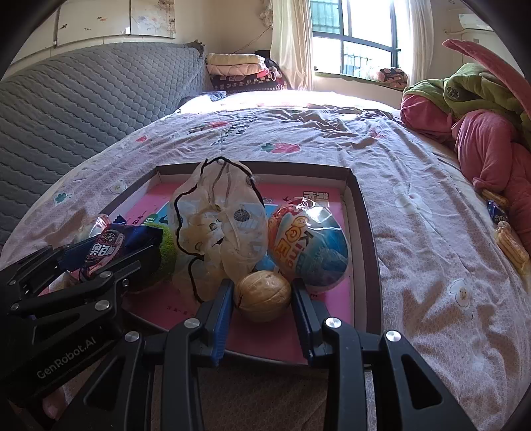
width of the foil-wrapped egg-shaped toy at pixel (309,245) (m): 0.046
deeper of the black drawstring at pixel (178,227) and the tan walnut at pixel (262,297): black drawstring
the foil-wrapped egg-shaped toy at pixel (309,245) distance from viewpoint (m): 0.115
